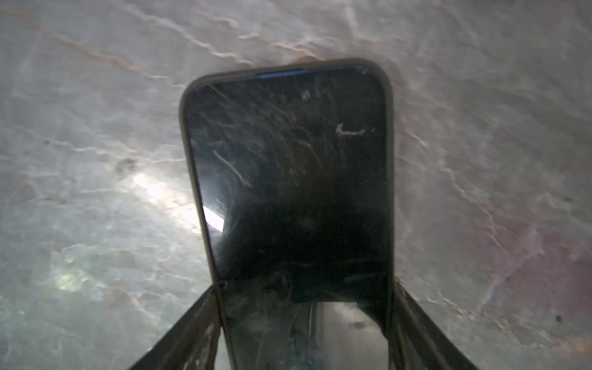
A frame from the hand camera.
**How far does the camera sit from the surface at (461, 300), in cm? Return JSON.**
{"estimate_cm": 10.1}

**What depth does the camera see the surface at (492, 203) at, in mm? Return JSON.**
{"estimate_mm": 92}

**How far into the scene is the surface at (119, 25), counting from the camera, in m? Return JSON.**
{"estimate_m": 0.076}

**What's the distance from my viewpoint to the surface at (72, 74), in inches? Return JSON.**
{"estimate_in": 3.1}

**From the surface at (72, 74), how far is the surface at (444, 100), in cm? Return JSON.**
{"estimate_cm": 14.4}

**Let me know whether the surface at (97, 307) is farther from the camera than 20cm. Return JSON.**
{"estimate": false}

